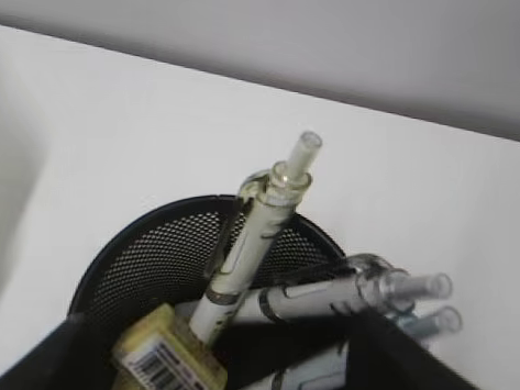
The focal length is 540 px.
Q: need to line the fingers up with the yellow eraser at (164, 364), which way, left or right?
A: Pretty sure it's left.
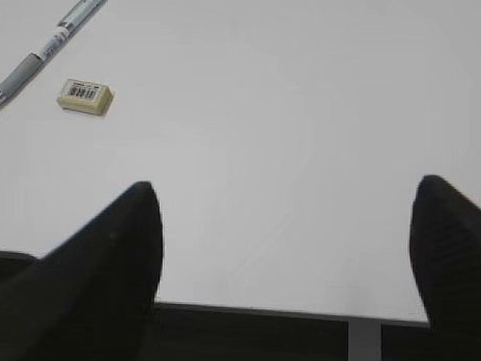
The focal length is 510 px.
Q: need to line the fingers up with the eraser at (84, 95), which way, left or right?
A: Pretty sure it's left.
